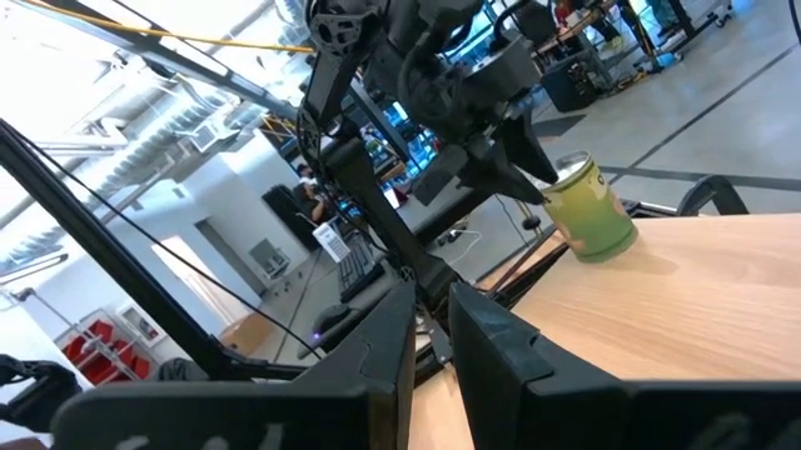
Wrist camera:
How long is the yellow-green can at its longest point? Tell me briefly. Answer: A ruler laid along the yellow-green can would read about 114 millimeters.
How far does the camera sit from the yellow-green can? Tell me briefly. Answer: Along the camera's viewing axis, the yellow-green can is 403 millimeters out.
